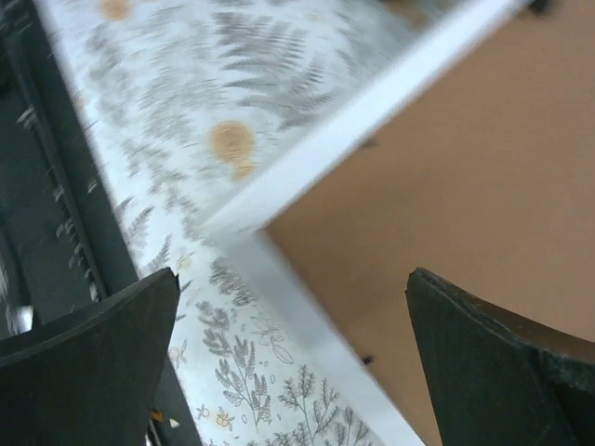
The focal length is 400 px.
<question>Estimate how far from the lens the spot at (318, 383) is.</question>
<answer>32.6 centimetres from the camera.</answer>
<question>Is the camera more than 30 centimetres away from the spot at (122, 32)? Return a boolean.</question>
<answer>true</answer>
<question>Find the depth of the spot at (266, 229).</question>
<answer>Looks like 18.1 centimetres.</answer>
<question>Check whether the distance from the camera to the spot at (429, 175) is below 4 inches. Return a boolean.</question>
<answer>false</answer>
